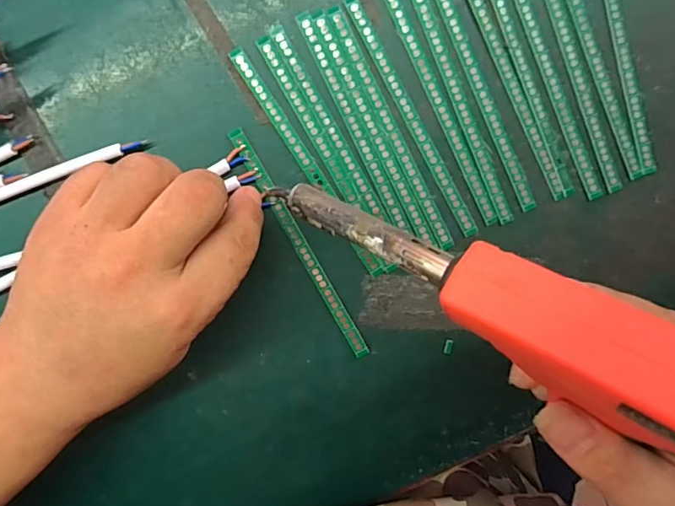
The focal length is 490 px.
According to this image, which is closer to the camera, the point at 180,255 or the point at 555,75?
the point at 180,255

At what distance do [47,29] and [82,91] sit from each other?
0.035m

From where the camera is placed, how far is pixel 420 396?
0.276 m

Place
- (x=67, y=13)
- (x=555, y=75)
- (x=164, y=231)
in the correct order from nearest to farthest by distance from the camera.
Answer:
(x=164, y=231)
(x=67, y=13)
(x=555, y=75)

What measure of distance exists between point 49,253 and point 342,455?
18.7 centimetres

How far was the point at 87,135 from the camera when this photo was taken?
0.234 meters

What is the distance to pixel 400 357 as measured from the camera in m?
0.271

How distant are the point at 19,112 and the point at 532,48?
10.21 inches

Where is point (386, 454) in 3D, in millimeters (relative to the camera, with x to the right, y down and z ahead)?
(27, 113, 281)

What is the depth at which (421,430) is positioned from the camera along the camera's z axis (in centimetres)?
28.1

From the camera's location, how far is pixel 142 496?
26.6 centimetres

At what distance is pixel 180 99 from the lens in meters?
0.238

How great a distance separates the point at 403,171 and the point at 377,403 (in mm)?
127

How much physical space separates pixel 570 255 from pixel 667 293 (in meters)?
0.060

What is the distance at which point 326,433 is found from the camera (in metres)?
0.275

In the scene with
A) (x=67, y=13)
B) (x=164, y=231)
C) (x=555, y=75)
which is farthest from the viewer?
(x=555, y=75)

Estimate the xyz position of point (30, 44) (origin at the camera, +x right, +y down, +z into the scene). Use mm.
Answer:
(-151, -103, 227)

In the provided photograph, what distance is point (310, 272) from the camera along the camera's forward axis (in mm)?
258

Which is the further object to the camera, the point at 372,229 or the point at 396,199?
the point at 396,199

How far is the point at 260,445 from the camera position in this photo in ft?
0.886

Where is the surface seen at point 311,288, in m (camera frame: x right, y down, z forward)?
(-0.014, 0.019, 0.261)

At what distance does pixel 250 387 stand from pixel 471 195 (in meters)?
0.156

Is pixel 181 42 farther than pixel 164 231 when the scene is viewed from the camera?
Yes
